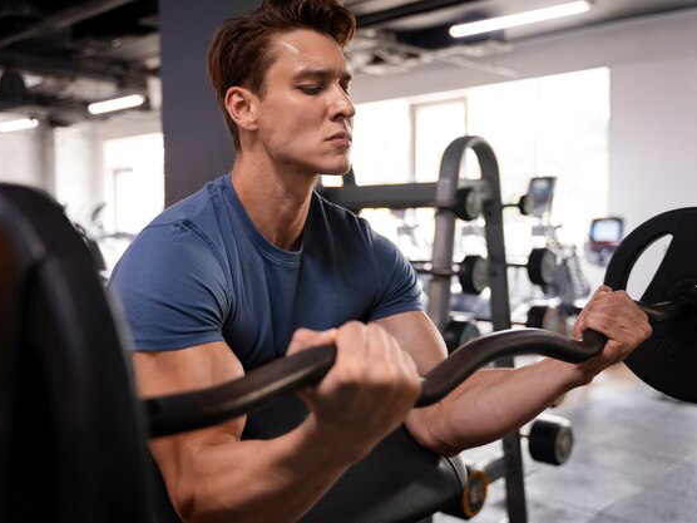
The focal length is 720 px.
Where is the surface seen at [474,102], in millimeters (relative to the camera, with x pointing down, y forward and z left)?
(-1935, 8812, -1531)

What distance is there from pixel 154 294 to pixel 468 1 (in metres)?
5.95

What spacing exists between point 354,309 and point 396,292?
0.40ft

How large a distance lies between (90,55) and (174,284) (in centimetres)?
858

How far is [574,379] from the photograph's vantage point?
116cm

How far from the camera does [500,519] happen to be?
2.83 metres

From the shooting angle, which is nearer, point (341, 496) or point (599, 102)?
point (341, 496)

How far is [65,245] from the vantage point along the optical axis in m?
0.43

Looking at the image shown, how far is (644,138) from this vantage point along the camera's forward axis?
23.3ft

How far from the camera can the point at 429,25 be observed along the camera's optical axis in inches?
296

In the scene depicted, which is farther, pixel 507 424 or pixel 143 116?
pixel 143 116

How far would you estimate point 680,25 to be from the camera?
22.6ft

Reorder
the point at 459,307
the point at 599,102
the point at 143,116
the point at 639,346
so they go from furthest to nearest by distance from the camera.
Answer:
the point at 143,116 > the point at 599,102 > the point at 459,307 > the point at 639,346

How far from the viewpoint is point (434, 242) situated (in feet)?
9.65

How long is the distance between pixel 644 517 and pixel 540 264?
1.11 meters

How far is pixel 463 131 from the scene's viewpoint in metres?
8.91

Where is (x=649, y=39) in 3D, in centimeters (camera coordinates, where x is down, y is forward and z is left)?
(-215, 706, -292)

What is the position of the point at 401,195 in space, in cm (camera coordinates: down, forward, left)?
(-27, 291, -21)

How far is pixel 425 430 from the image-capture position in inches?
51.0

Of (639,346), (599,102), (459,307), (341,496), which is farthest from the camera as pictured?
(599,102)

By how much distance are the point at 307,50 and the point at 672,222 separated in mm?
713

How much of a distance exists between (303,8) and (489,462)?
1868 millimetres

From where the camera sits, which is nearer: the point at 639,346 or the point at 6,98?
the point at 639,346
